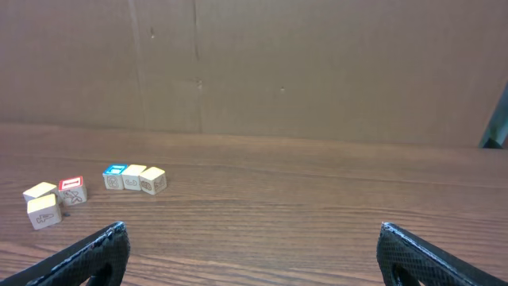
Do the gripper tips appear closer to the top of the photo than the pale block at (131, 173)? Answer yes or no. No.
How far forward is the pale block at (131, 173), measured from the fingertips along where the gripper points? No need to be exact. Still 0.28 metres.
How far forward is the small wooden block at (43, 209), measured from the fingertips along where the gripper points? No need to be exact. Still 0.20 metres.
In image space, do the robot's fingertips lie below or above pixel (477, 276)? The robot's fingertips appear above pixel (477, 276) in the photo.
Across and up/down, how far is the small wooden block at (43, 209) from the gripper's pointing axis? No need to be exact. It's 0.28 metres to the left and 0.15 metres down in the gripper's frame.
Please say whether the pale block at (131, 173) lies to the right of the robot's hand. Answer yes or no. No
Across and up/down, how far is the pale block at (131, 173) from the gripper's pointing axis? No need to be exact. In the gripper frame, pointing the fingers straight at the pale block at (131, 173) calls for a shift of 0.20 metres to the left and 0.15 metres down.
